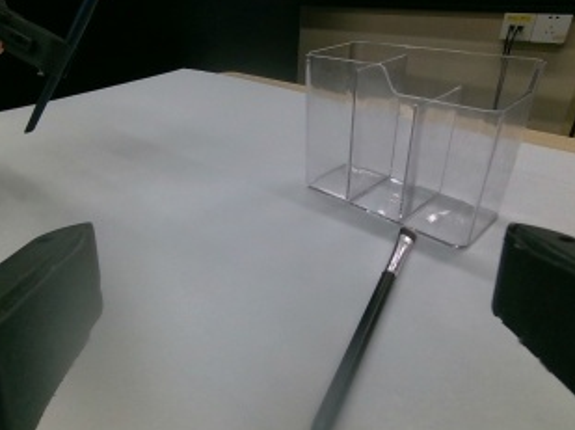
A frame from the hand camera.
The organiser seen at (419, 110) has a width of 13 cm.
